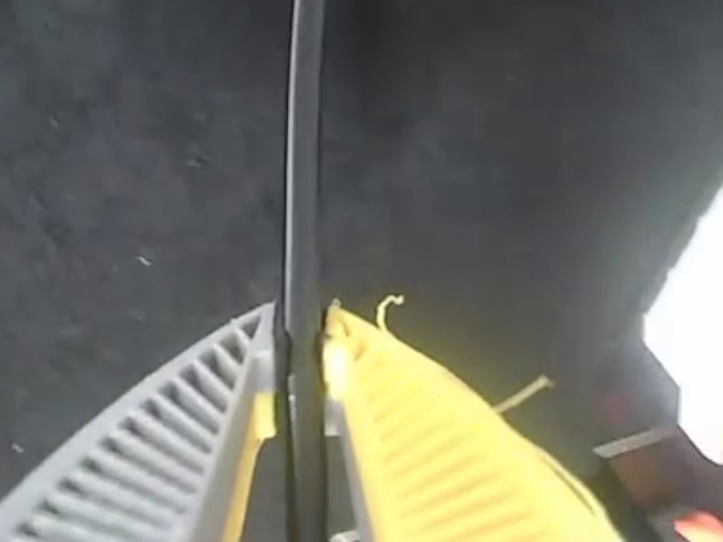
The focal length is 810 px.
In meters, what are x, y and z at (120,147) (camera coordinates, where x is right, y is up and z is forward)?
(-0.049, 0.025, 0.164)

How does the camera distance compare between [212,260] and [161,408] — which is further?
[212,260]

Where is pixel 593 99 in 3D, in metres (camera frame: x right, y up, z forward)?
(0.052, 0.039, 0.180)

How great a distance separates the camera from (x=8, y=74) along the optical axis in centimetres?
15.7

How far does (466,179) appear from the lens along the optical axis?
186mm

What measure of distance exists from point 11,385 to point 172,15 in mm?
98

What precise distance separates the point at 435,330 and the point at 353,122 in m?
0.062

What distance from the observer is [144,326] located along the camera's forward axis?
7.42 inches

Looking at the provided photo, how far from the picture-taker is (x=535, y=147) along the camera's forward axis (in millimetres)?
185

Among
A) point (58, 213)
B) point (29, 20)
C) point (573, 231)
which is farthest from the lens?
point (573, 231)

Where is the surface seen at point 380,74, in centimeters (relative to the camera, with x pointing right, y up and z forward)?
(0.4, 4.2, 16.9)

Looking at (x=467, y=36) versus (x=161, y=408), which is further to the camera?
(x=467, y=36)

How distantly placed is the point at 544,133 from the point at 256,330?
0.300 ft

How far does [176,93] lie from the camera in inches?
6.27

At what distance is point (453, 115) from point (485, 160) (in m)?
0.014

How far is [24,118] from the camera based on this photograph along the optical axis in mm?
162

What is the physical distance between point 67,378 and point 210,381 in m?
0.101

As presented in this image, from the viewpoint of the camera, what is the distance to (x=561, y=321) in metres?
0.213

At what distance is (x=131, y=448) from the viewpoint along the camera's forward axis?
0.312 feet

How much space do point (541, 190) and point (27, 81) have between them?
11.4cm

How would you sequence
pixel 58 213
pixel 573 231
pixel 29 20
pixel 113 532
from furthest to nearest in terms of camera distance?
pixel 573 231, pixel 58 213, pixel 29 20, pixel 113 532

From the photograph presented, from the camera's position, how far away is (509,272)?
20.3 centimetres
